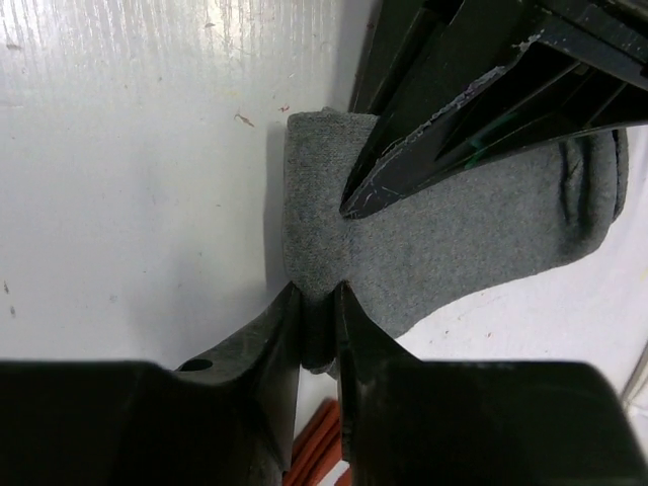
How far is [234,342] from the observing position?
9.0 cm

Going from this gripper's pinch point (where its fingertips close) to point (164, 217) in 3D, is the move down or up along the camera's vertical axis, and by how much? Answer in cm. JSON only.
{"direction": "up", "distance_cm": 2.6}

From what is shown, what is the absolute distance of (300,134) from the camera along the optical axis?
12.3 cm

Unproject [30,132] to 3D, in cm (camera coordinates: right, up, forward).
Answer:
(-8.4, 3.0, 11.0)

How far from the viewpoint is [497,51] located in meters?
0.088

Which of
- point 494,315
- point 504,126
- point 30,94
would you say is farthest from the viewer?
point 494,315

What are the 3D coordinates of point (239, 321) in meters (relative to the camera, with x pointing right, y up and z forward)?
(-0.036, -0.031, 0.154)

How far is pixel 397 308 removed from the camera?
17.7 cm

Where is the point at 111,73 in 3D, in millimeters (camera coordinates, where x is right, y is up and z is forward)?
(-64, 48, 114)

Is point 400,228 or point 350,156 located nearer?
point 350,156

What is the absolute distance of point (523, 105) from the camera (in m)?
0.123

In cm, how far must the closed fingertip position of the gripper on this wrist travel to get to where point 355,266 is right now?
1.7

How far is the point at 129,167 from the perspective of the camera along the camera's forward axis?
12.3cm

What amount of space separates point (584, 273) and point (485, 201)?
0.342 ft

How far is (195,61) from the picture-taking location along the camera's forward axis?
12.2 centimetres

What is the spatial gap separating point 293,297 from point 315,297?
15 millimetres

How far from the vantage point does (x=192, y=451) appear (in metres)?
0.045

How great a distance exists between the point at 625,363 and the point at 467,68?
299 millimetres

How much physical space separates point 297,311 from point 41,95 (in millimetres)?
94

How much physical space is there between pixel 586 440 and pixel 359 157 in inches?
4.27

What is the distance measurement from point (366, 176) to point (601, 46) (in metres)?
0.069

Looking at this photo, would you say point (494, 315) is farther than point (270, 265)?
Yes

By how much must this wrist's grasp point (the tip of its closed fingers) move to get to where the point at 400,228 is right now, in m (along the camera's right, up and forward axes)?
(0.034, 0.024, 0.018)

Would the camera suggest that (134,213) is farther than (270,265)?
No

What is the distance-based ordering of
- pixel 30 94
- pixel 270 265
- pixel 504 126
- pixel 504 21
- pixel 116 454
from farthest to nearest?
pixel 270 265 → pixel 504 126 → pixel 30 94 → pixel 504 21 → pixel 116 454

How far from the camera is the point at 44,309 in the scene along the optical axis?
0.124 meters

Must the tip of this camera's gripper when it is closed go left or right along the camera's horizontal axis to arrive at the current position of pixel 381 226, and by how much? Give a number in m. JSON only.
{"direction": "right", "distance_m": 0.025}
